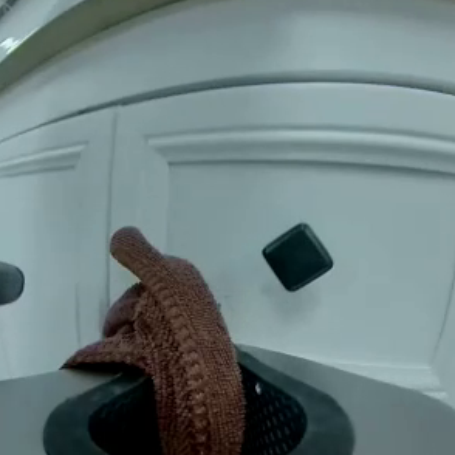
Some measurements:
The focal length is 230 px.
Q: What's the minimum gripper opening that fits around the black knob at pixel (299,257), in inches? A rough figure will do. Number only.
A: 1
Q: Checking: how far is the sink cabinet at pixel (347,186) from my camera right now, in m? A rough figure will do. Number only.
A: 0.12
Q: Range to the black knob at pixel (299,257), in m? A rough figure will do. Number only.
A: 0.11
